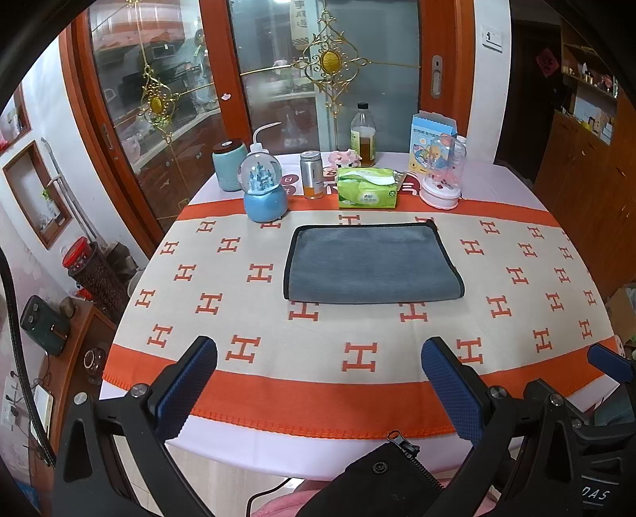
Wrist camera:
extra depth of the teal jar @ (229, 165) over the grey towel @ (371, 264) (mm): 180
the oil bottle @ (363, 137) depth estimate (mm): 613
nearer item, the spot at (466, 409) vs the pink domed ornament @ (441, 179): spot at (466, 409)
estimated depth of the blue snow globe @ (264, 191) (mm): 492
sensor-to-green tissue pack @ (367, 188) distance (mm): 502
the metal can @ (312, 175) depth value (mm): 542
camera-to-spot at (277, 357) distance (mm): 333
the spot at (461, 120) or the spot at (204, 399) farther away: spot at (461, 120)
